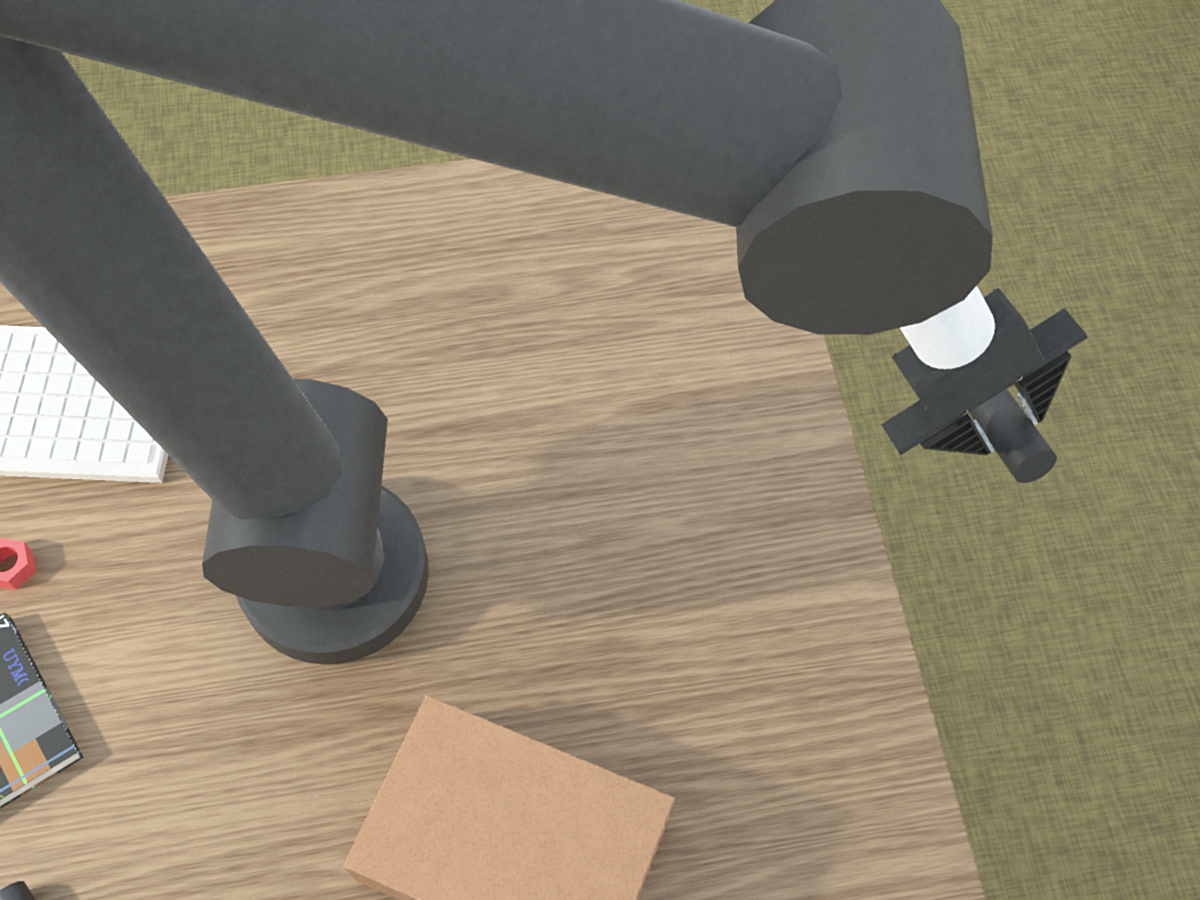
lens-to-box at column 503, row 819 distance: 84 centimeters
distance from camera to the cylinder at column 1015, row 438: 74 centimeters
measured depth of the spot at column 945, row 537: 182 centimeters
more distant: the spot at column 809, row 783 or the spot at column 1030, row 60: the spot at column 1030, row 60
